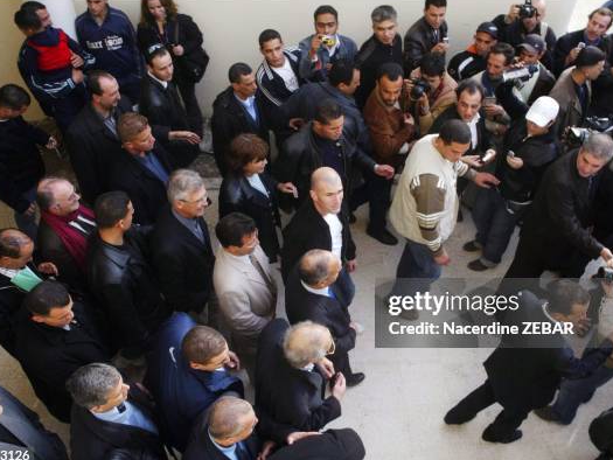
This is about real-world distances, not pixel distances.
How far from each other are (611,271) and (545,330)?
0.97m

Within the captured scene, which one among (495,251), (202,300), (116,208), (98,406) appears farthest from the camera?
(495,251)

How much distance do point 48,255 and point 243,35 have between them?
3310 millimetres

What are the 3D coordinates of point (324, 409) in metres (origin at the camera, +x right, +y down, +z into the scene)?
(0.09, 0.94, 2.91)

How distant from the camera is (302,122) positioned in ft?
14.7

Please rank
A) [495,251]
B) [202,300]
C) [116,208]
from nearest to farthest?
[116,208] → [202,300] → [495,251]

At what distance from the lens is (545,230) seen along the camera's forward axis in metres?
3.80

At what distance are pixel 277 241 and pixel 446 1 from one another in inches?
112

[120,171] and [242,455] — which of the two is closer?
[242,455]

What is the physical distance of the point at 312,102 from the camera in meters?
4.30

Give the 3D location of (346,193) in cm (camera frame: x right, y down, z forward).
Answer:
(31, -28, 430)

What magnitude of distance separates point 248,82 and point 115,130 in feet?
3.45

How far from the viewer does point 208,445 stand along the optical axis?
99.7 inches

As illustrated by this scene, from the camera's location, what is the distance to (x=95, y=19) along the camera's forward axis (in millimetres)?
4965

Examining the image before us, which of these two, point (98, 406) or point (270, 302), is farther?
point (270, 302)

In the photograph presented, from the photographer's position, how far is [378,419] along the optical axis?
3736mm

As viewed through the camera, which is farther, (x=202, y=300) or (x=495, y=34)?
(x=495, y=34)

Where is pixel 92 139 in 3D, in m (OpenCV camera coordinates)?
(-1.56, -0.66, 4.09)

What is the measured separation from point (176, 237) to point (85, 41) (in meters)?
2.60

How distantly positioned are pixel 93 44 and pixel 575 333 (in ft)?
15.2

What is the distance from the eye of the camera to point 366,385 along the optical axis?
393 centimetres

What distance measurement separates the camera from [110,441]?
2666 mm

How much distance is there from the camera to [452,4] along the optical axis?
567 cm
